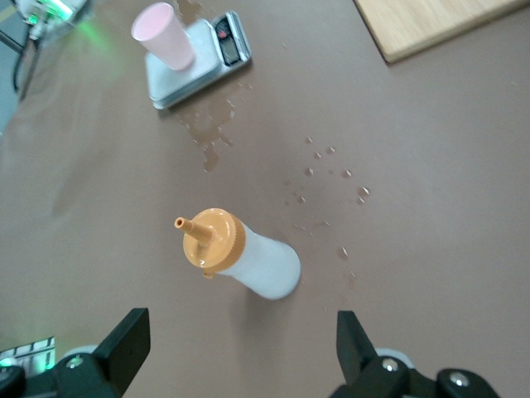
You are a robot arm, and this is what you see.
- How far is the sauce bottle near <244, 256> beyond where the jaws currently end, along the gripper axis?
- About 0.117 m
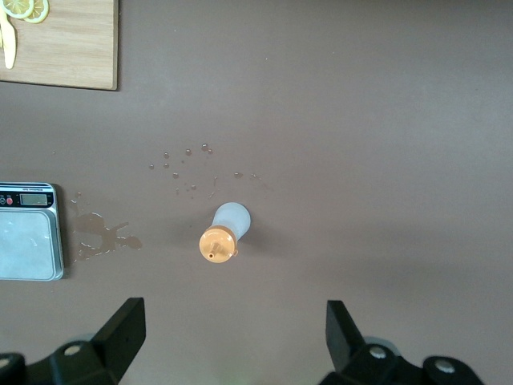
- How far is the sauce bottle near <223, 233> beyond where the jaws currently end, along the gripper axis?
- About 0.287 m
